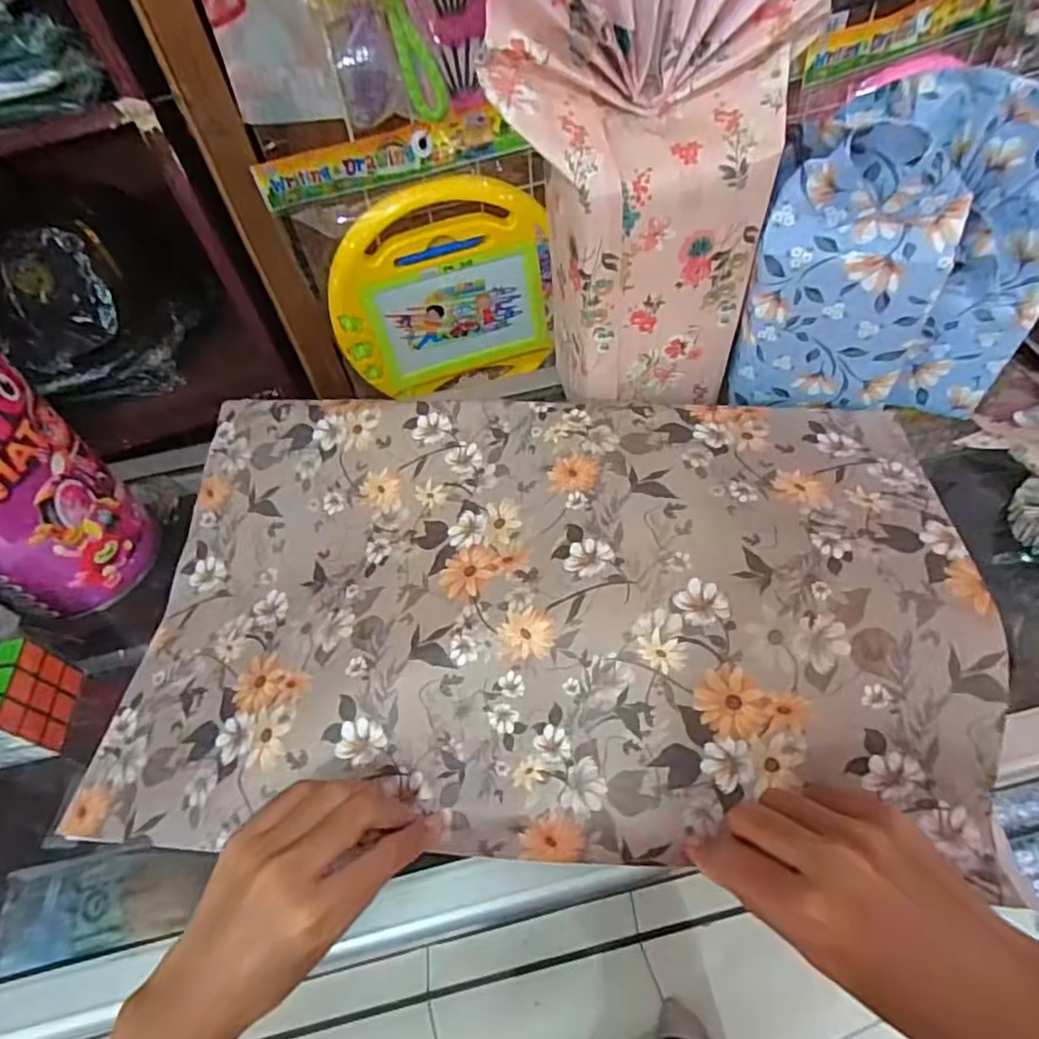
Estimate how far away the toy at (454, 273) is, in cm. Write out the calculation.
Opposite edges: (327, 280), (548, 280)
Physical size ≈ 25.8 cm
Size in the image = 548 − 327 = 221 px
Focal length ≈ 620 px
Distance = focal length × physical size ÷ size in the image = 620 × 25.8 ÷ 221 = 72.4 cm
